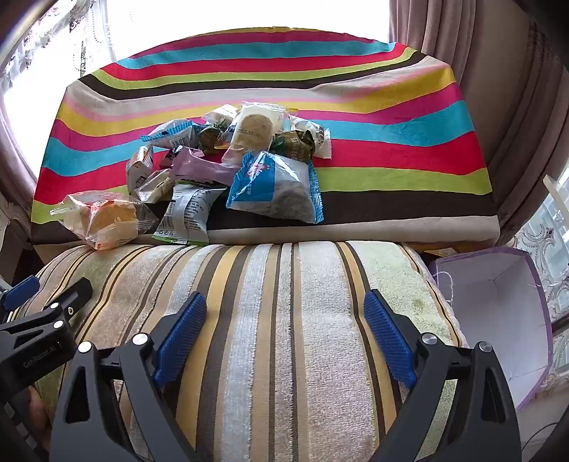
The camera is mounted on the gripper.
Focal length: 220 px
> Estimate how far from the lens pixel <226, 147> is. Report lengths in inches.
About 9.4in.
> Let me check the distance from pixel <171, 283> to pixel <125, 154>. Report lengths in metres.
That's roughly 0.306m.
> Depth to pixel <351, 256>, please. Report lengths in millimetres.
It's roughly 151mm from the lens.
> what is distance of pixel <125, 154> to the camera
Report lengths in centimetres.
Looks like 28.1cm.
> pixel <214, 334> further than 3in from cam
Yes.
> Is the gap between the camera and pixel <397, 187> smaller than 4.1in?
No.
